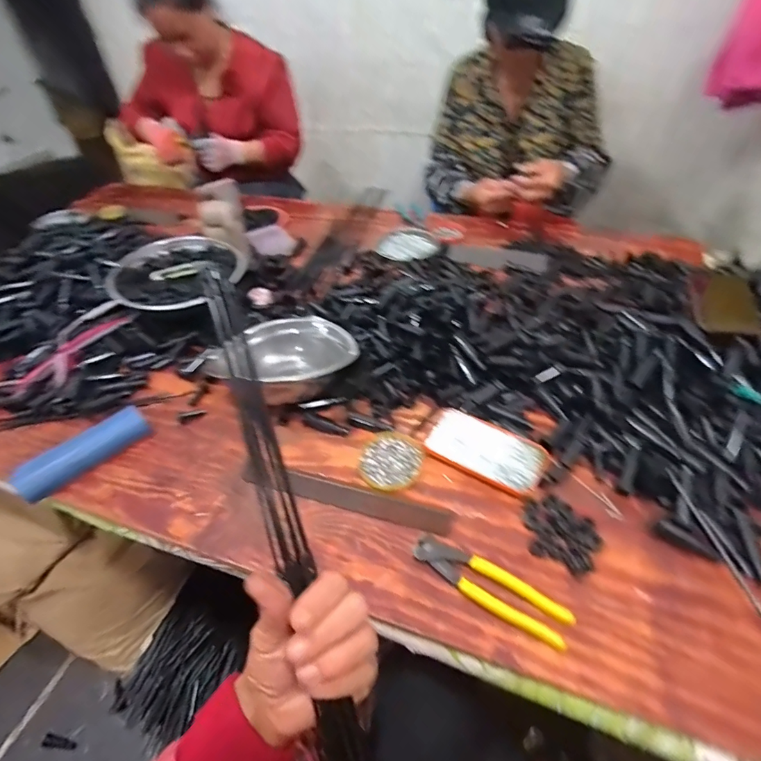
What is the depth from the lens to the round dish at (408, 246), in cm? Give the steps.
Opposite edges: (375, 251), (439, 241)
Actual size across the view ≈ 14.5 cm
Size in pixels = √((439 - 375)² + (251 - 241)²) = 65 px
Focal length ≈ 450 px
Depth = focal length × actual size / size in pixels = 450 × 14.5 / 65 = 100.4 cm
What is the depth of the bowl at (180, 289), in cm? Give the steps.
Opposite edges: (104, 286), (248, 262)
Actual size across the view ≈ 26.1 cm
Size in pixels = √((248 - 104)² + (286 - 262)²) = 146 px
Depth = focal length × actual size / size in pixels = 450 × 26.1 / 146 = 80.4 cm
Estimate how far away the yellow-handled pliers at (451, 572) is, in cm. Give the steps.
Opposite edges: (413, 549), (563, 639)
Actual size across the view ≈ 17.9 cm
Size in pixels = √((563 - 413)² + (639 - 549)²) = 175 px
Depth = focal length × actual size / size in pixels = 450 × 17.9 / 175 = 46.0 cm
